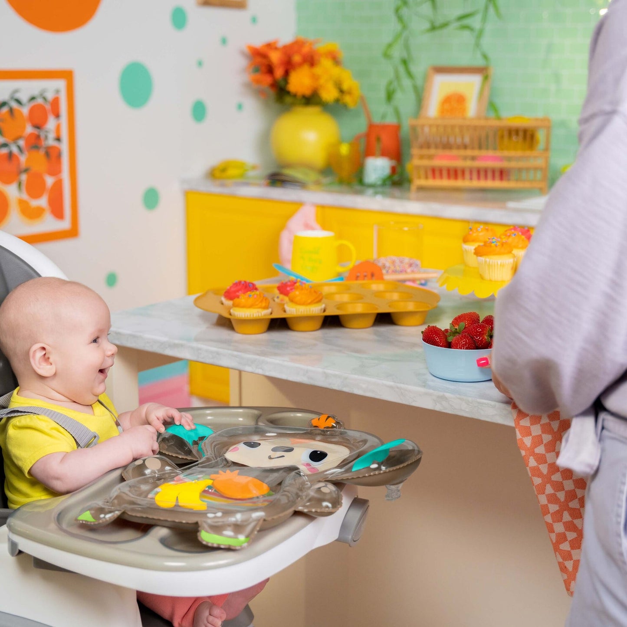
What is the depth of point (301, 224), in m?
2.859
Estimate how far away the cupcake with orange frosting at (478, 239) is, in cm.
170.8
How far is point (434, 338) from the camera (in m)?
1.294
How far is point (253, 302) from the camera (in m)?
1.511
